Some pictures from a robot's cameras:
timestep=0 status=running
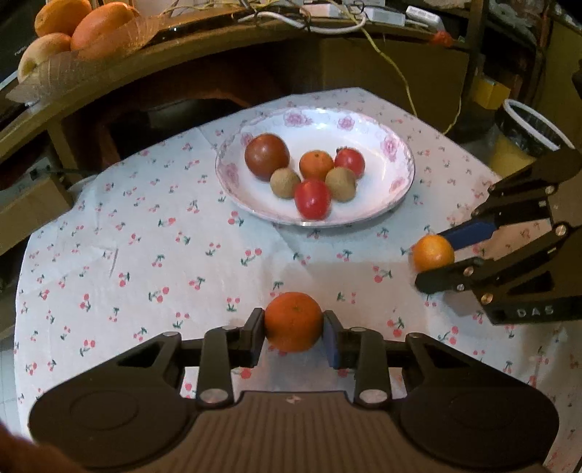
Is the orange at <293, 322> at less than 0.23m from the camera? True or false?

True.

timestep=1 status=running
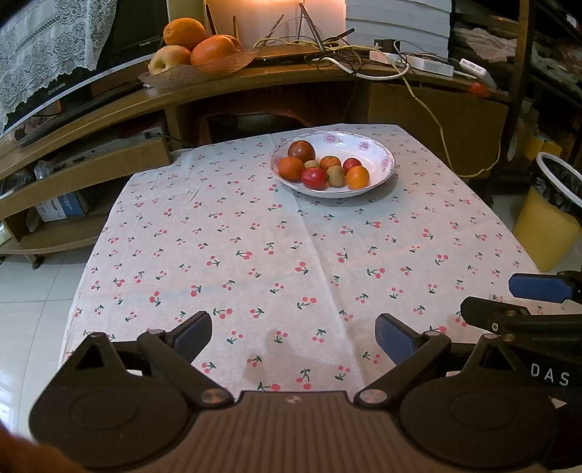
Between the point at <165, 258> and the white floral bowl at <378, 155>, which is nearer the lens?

The point at <165, 258> is closer.

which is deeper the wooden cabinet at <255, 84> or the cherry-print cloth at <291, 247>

The wooden cabinet is farther.

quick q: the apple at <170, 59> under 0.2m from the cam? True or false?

False.

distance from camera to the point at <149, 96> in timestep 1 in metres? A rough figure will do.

It's about 0.41m away.

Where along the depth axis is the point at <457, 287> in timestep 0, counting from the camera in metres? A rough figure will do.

About 0.14m.

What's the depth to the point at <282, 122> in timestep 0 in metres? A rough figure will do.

The depth is 0.28m.

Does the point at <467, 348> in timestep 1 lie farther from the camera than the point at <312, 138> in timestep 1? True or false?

False.

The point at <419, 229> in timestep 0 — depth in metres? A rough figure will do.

It's roughly 0.22m from the lens.

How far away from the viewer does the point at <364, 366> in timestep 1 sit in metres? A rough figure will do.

Somewhere near 0.20m.

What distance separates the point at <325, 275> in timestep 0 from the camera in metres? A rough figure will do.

It's 0.20m away.

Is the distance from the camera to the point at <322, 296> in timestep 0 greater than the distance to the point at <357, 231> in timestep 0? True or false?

False.

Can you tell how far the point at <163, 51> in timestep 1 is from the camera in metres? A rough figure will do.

Roughly 0.34m from the viewpoint.

